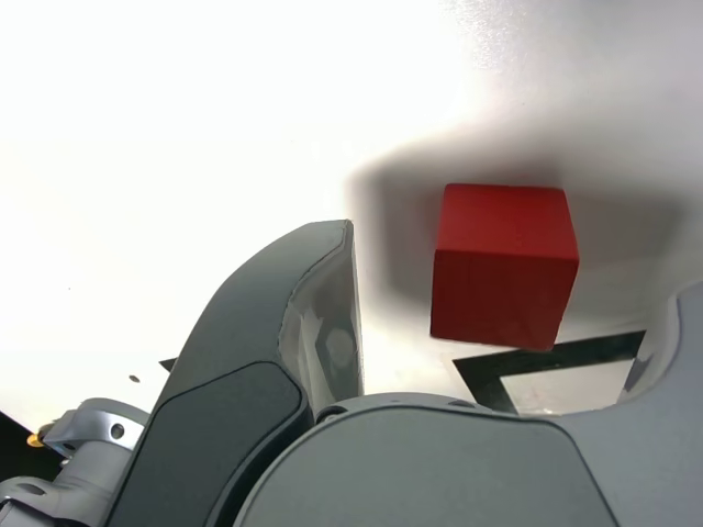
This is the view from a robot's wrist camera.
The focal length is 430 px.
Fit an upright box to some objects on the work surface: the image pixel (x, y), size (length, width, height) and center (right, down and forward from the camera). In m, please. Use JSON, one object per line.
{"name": "red cube", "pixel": [506, 258], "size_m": [0.039, 0.038, 0.040], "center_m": [0.049, -0.001, 0.146]}

